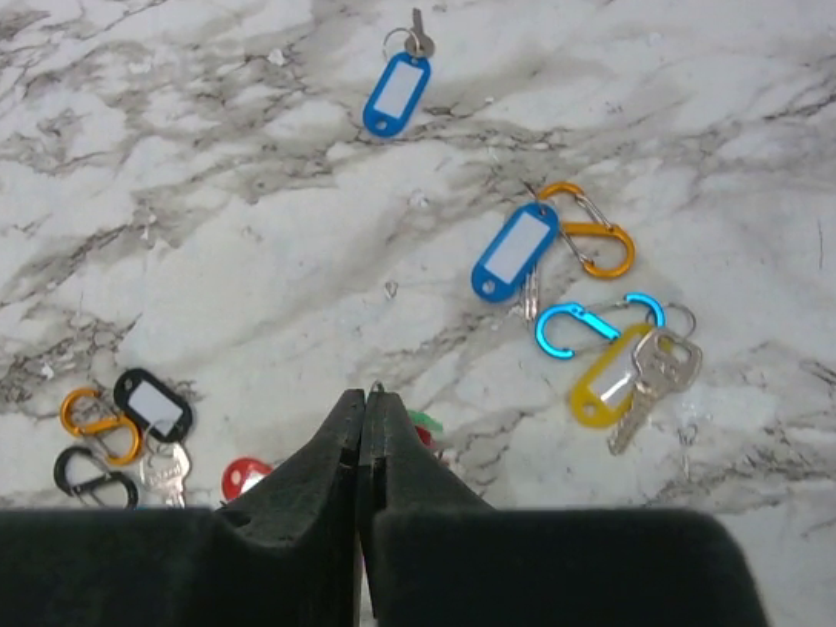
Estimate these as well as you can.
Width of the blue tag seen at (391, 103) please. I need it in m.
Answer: About 0.022 m
